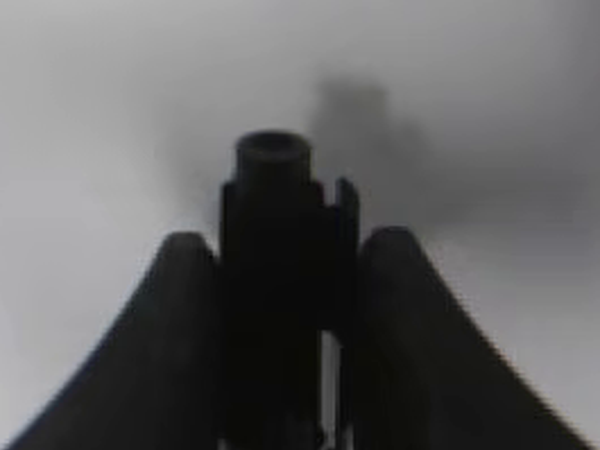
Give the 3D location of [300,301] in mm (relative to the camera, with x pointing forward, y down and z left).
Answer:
(110, 7, 0)

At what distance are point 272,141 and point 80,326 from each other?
54mm

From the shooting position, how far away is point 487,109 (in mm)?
135

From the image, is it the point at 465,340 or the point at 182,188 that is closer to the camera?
the point at 465,340

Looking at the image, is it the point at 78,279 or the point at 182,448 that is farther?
the point at 78,279

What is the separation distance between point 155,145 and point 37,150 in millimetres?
15

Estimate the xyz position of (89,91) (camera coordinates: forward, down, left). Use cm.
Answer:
(13.5, -1.6, 2.6)

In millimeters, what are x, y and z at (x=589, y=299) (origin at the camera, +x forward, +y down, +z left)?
(147, 10, -38)

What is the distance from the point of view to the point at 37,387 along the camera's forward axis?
155 millimetres

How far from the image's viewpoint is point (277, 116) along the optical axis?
136mm

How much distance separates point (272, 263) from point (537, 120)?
0.05 meters

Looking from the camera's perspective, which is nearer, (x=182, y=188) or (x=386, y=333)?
(x=386, y=333)

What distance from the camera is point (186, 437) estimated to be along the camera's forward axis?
91 millimetres

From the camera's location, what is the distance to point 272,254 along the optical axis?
0.349ft

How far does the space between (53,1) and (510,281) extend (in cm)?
6.8

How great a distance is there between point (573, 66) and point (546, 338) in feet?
0.12

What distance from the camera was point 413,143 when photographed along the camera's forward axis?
13.7 cm

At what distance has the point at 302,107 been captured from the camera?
0.14 metres

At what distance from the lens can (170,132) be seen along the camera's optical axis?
0.451 feet

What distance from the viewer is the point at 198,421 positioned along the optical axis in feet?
0.32

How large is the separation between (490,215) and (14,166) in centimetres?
6.0
